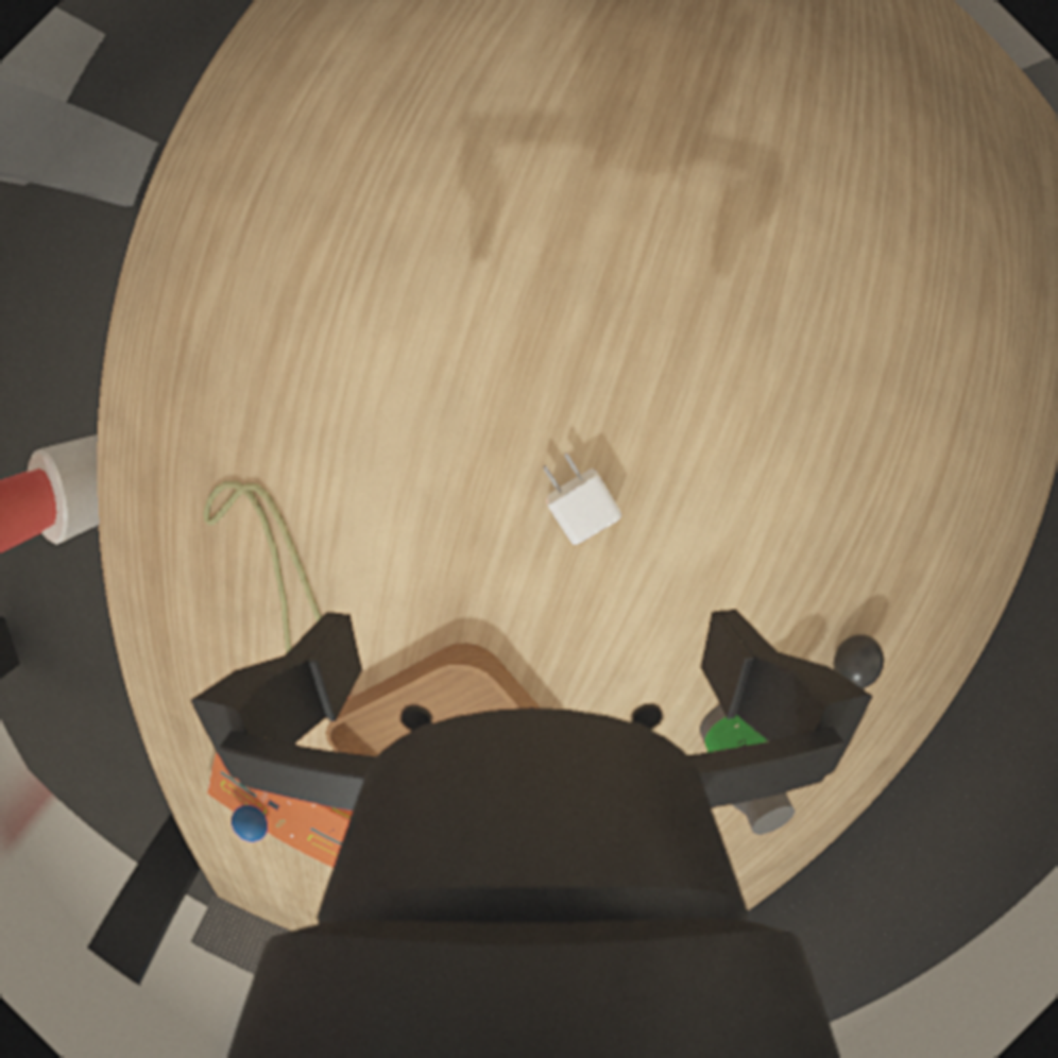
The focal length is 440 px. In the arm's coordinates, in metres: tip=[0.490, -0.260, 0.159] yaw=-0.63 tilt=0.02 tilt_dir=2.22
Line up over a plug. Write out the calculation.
Plug: pixel (582, 505)
Spot straight below the gripper: (534, 510)
Error right in the picture ≈ 0.024 m
Error up in the picture ≈ 0.009 m
Picture right, in the arm's axes = (cos(yaw), sin(yaw)) = (cos(-0.63), sin(-0.63)) = (0.808, -0.589)
Picture up, in the arm's axes = (-sin(yaw), cos(yaw)) = (0.589, 0.808)
Move = error right · picture right + error up · picture up = 0.024 · (0.808, -0.589) + 0.009 · (0.589, 0.808) = (0.025, -0.007) m
Target = tip + move = (0.490, -0.260) + (0.025, -0.007) = (0.515, -0.267) m
Distance to move = √(0.025² + (-0.007)²) = 0.026 m
Lined up already (within 0.02 m)? 0.026 ≥ 0.02, so no
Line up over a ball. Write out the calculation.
Ball: pixel (860, 660)
Spot straight below the gripper: (534, 510)
Error right in the picture ≈ 0.230 m
Error up in the picture ≈ -0.096 m
Picture right, in the arm's axes = (cos(yaw), sin(yaw)) = (cos(-0.63), sin(-0.63)) = (0.808, -0.589)
Picture up, in the arm's axes = (-sin(yaw), cos(yaw)) = (0.589, 0.808)
Move = error right · picture right + error up · picture up = 0.230 · (0.808, -0.589) + (-0.096) · (0.589, 0.808) = (0.129, -0.213) m
Target = tip + move = (0.490, -0.260) + (0.129, -0.213) = (0.619, -0.473) m
Distance to move = √(0.129² + (-0.213)²) = 0.249 m
Lined up already (within 0.02 m)? 0.249 ≥ 0.02, so no
